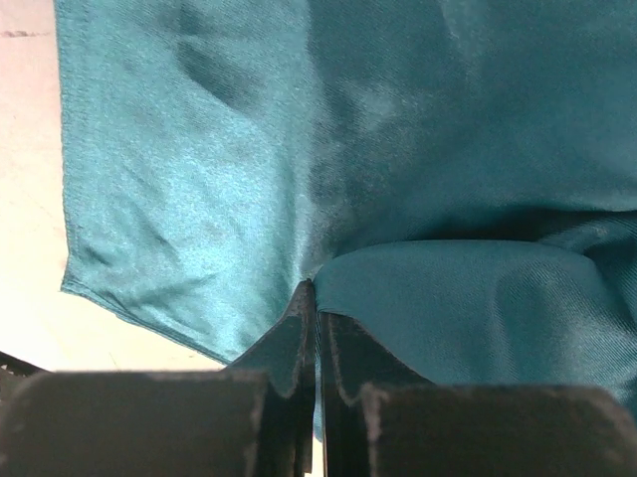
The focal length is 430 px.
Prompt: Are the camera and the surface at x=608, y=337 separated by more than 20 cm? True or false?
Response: false

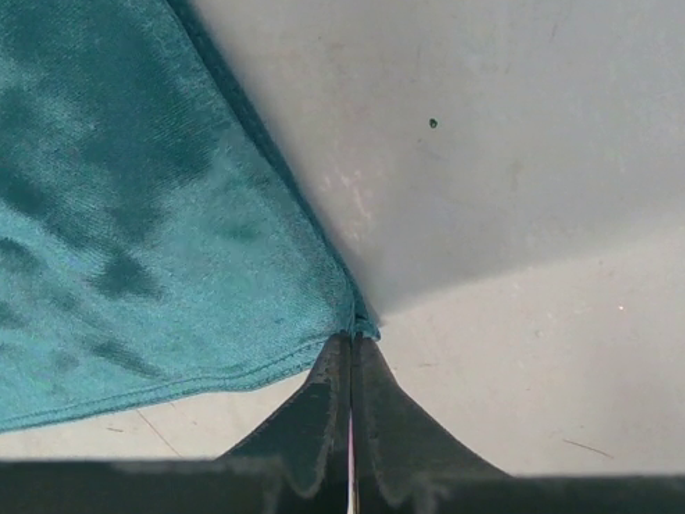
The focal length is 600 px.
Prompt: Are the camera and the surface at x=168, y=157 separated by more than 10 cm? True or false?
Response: true

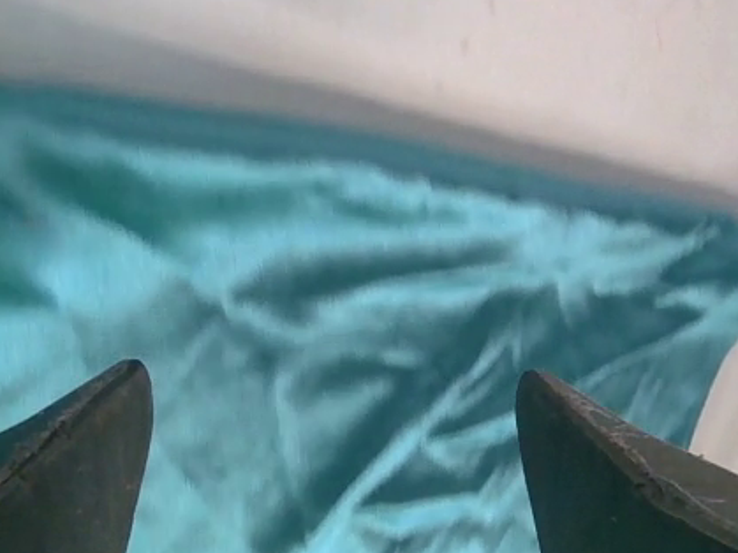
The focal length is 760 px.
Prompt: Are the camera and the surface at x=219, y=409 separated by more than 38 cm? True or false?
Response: false

